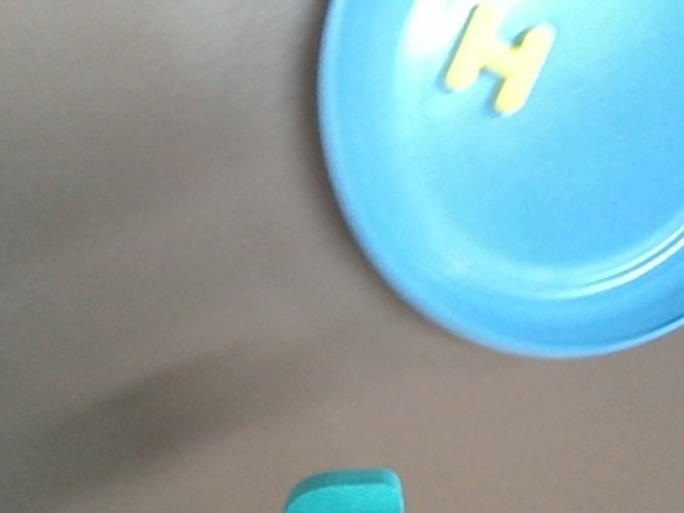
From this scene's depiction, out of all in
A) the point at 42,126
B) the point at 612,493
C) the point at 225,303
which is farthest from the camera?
the point at 612,493

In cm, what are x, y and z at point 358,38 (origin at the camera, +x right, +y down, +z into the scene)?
(0.6, -7.0, 24.2)

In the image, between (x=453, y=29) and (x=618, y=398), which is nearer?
(x=453, y=29)

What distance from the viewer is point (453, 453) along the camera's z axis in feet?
1.007

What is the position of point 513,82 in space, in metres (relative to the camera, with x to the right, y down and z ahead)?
(0.061, -0.061, 0.258)

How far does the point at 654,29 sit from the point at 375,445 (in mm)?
194

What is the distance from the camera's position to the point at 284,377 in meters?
0.286

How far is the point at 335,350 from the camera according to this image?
0.287 meters

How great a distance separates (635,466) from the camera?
1.063 ft

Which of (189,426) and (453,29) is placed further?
(189,426)

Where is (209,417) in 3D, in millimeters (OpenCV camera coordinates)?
(-51, 62, 286)

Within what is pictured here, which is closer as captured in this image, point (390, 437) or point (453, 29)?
point (453, 29)

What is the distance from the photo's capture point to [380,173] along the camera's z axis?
0.851ft

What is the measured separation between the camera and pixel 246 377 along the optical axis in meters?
0.284

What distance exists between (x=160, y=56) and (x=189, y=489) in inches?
6.46

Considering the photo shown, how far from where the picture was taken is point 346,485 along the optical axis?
0.480ft

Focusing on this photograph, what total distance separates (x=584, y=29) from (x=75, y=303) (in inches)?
8.17

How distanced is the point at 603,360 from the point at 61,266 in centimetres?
21.7

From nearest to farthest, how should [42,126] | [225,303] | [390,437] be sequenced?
1. [42,126]
2. [225,303]
3. [390,437]

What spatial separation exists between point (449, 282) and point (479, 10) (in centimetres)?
9.6

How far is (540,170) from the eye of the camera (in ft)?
0.903

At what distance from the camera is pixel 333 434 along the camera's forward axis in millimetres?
296

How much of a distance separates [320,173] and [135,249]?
0.231 ft
